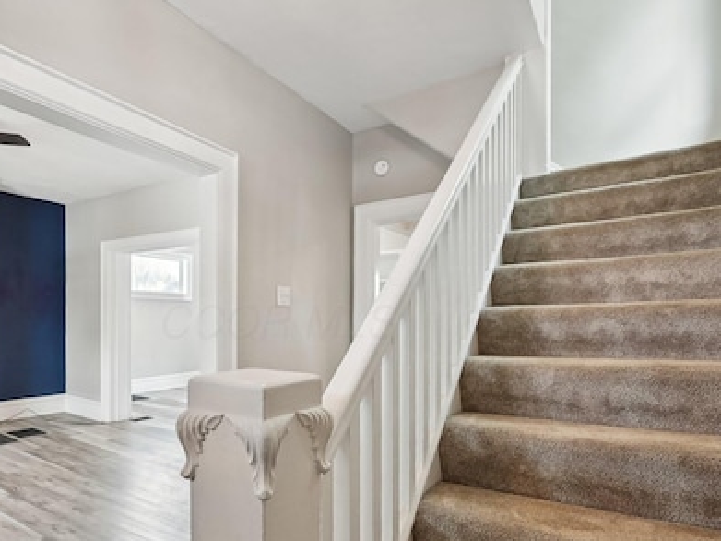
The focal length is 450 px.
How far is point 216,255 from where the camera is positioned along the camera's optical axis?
7.56 feet

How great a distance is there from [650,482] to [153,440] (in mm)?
3985

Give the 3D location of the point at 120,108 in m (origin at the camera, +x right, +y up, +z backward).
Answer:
(-0.99, 0.66, -1.77)

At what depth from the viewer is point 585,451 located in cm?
132

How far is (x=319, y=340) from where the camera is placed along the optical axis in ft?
10.4

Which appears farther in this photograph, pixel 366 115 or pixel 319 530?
pixel 366 115

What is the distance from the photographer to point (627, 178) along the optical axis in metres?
2.61

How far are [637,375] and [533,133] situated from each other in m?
1.91

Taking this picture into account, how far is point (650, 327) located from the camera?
1.69 meters

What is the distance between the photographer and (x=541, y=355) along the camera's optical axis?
1.84 m

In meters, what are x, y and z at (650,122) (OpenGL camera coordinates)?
(2.03, 1.03, -3.89)

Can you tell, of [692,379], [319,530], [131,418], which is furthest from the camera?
[131,418]

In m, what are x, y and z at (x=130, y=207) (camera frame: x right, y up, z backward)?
(-2.56, 0.69, -4.67)

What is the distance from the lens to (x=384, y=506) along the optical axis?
3.74ft

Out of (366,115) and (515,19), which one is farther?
(366,115)

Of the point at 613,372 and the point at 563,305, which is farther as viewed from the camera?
the point at 563,305

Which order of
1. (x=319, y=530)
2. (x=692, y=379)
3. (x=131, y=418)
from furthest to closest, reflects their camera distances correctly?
(x=131, y=418) → (x=692, y=379) → (x=319, y=530)

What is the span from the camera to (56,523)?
2.16 meters

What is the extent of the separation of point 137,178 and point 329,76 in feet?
8.22

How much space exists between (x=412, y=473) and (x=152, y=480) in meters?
2.51

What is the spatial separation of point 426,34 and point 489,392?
185 centimetres

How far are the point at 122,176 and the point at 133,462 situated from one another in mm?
2715

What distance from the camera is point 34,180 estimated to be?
4223 millimetres
